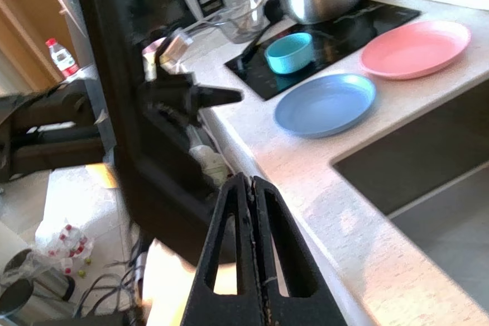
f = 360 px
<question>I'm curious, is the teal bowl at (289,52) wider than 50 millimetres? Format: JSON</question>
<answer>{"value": true}</answer>
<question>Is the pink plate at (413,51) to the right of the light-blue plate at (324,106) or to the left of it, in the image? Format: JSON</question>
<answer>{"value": "right"}</answer>
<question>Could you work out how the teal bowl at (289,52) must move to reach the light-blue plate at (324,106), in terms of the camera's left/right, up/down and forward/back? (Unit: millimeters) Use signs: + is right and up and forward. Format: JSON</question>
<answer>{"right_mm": 37, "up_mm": -183, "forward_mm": -163}</answer>
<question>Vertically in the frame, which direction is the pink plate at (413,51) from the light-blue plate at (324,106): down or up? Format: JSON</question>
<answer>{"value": "up"}</answer>
